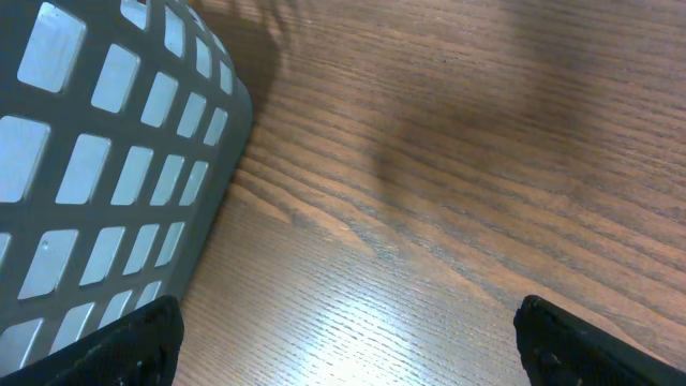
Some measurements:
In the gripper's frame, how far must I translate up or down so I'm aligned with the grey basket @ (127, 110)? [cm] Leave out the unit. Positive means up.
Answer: 4.4
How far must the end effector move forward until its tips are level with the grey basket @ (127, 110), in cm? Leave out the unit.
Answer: 5.3
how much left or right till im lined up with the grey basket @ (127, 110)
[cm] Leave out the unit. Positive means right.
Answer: -7.7
